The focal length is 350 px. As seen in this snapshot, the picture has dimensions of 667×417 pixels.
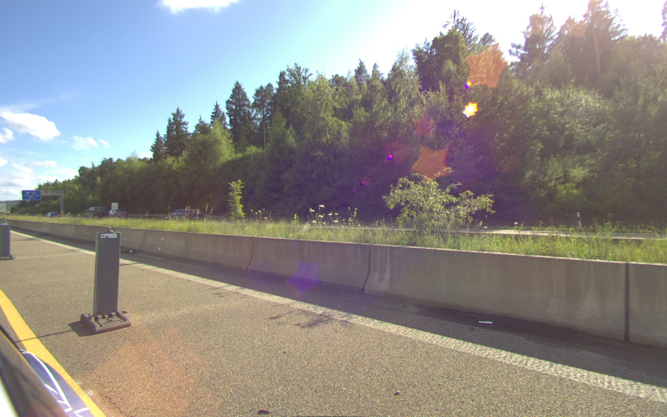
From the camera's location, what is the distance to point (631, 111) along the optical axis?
2053cm

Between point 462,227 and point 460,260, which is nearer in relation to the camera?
point 460,260

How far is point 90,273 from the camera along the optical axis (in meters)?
8.50

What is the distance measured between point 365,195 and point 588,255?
29.8 meters

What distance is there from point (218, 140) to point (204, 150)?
2.62m

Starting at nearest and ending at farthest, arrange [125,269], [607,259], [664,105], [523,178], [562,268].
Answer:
1. [607,259]
2. [562,268]
3. [125,269]
4. [664,105]
5. [523,178]

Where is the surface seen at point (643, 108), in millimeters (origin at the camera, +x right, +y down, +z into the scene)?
(18655, -5699, 20541)

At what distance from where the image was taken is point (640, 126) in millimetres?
21259

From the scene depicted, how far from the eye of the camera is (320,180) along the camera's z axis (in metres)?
37.9

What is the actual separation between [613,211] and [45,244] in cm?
3132

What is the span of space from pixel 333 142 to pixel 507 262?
3649cm

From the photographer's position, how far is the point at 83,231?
18859mm

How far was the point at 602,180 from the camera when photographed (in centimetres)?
2134

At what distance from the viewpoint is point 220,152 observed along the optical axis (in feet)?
170

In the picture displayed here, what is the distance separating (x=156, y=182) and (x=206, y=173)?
21.0 m

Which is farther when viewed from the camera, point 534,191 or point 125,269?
point 534,191

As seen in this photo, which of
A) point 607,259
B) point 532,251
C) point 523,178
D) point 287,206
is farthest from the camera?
point 287,206

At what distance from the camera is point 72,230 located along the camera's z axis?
2056cm

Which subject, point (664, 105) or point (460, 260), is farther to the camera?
point (664, 105)

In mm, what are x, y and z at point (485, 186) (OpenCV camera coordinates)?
(11627, -1503, 25710)

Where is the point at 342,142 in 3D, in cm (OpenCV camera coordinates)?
(153, -662, 3646)

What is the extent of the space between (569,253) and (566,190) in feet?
71.1

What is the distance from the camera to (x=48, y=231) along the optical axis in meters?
25.3
